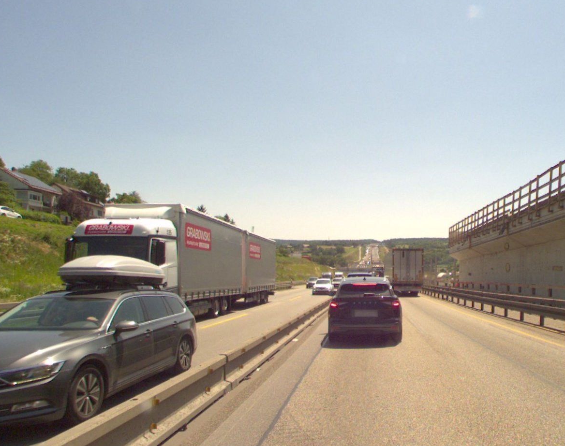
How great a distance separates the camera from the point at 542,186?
20.9 metres

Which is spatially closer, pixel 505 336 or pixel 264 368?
pixel 264 368

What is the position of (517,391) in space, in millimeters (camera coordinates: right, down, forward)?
(3154, 2223, 5664)

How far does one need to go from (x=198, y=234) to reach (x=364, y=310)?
9046mm

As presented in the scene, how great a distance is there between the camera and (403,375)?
22.8 feet

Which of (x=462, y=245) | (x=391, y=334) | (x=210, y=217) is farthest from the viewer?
(x=462, y=245)

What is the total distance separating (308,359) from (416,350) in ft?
8.12

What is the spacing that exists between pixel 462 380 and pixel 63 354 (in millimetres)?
5128

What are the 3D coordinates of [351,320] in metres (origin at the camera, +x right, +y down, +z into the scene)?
(1.58, 2.19, 10.31)

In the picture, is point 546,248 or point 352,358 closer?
point 352,358

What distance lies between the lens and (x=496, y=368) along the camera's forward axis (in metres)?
7.19

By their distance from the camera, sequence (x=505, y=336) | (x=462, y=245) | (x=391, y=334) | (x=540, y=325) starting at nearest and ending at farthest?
(x=391, y=334) < (x=505, y=336) < (x=540, y=325) < (x=462, y=245)

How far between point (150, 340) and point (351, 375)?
303 centimetres

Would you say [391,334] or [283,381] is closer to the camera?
[283,381]

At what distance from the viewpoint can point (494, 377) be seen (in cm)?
648

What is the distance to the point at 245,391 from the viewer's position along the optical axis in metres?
6.49

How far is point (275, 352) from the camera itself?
9824 millimetres

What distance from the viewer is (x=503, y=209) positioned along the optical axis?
2672 centimetres

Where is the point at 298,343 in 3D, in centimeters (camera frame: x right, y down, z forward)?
(43, 289, 1119)

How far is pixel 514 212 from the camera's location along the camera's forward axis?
25.0 m

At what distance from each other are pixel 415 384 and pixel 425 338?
5.24 metres

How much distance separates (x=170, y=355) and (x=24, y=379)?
2.30 m

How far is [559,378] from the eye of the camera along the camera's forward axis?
6.16 m
